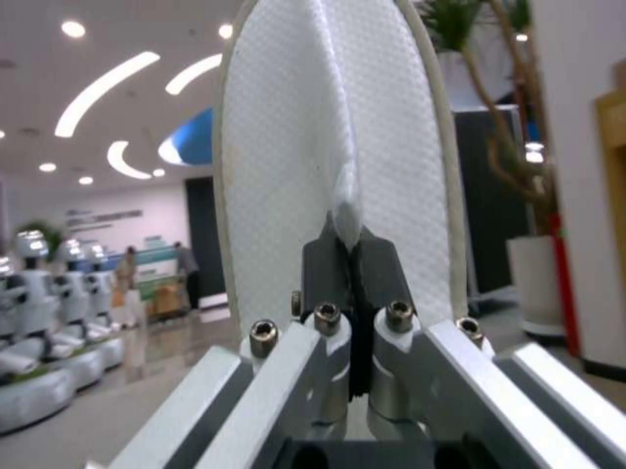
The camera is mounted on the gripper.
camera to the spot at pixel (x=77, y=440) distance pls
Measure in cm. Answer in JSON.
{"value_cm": 166.5}
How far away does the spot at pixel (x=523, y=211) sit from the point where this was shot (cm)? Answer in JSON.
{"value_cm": 273.5}
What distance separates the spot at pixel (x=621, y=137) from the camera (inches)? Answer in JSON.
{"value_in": 28.6}
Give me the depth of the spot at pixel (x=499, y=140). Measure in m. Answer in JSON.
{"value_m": 1.983}
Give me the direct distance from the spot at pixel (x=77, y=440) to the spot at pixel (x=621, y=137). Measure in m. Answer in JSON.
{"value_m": 2.421}
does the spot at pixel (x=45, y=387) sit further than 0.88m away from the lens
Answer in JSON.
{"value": true}
